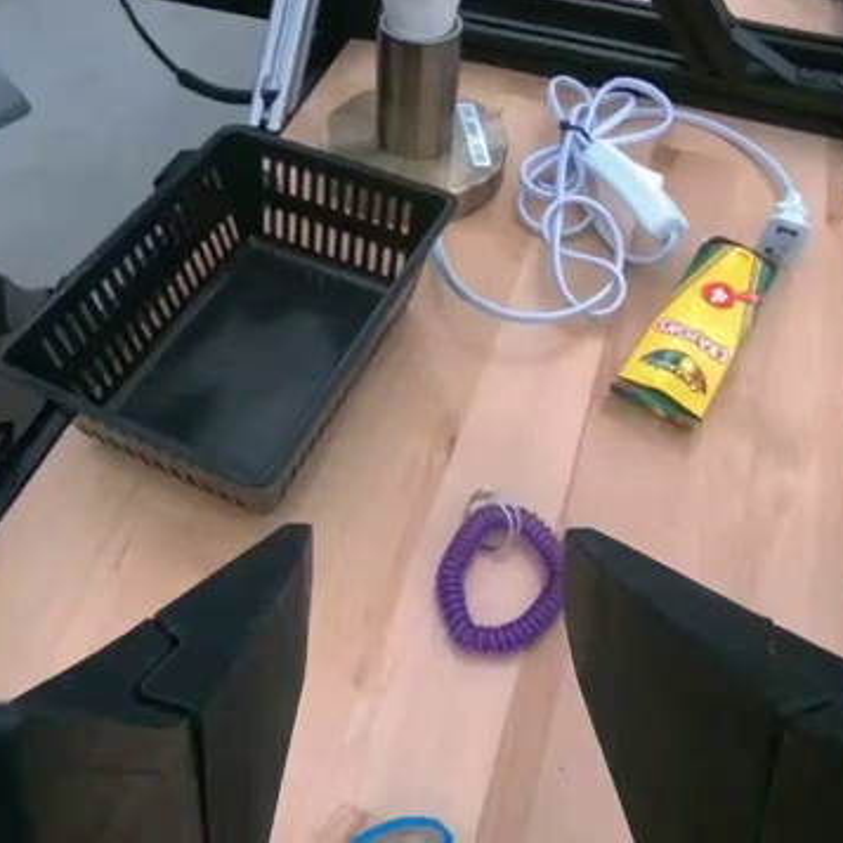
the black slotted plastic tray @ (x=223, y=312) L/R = left
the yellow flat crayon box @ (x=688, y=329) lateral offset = right by 0.118m
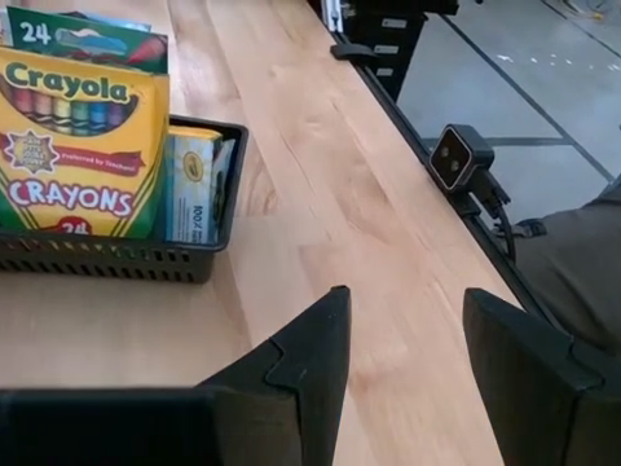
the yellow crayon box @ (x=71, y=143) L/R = left
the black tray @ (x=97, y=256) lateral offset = left by 0.159m
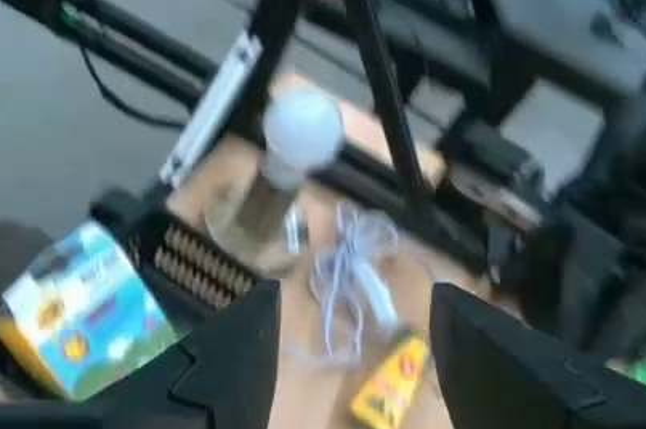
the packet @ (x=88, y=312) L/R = left
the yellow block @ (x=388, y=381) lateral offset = right by 0.043m
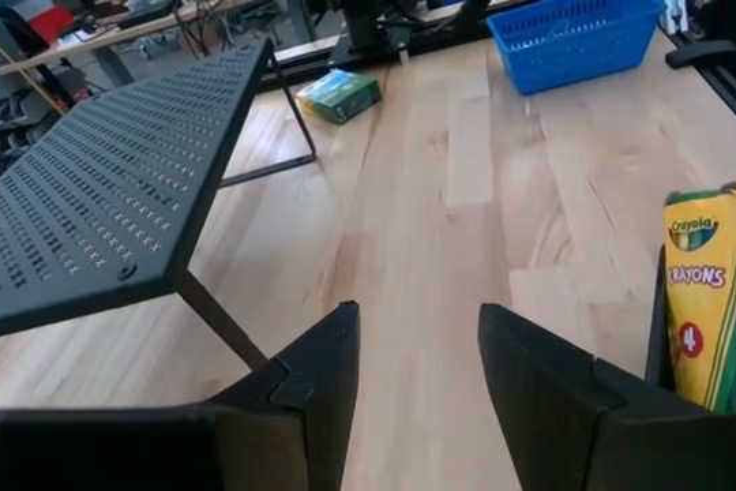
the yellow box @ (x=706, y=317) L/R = right
